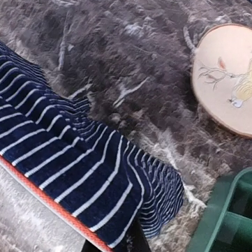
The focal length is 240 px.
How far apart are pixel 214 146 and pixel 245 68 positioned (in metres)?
0.147

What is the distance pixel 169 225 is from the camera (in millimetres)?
336

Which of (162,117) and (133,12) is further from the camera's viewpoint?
(133,12)

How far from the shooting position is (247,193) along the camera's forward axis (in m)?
0.321

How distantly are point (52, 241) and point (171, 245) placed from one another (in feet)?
0.593

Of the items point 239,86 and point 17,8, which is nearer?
point 239,86

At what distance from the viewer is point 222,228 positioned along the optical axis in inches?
11.74

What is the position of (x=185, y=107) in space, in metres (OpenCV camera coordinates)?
(0.093, -0.029, 0.368)

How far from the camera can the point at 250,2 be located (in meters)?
0.412

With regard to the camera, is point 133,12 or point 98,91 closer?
point 98,91

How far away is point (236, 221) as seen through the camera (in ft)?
0.929

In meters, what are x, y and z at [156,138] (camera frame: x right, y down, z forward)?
(0.046, 0.019, 0.359)

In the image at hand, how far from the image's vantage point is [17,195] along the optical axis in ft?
1.103

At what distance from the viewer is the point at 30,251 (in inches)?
12.65

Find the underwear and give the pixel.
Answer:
[37,144]

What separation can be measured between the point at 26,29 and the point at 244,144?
0.430m

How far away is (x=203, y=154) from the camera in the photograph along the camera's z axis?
1.169ft

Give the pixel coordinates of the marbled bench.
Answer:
[107,26]

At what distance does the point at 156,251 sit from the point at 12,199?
9.25 inches
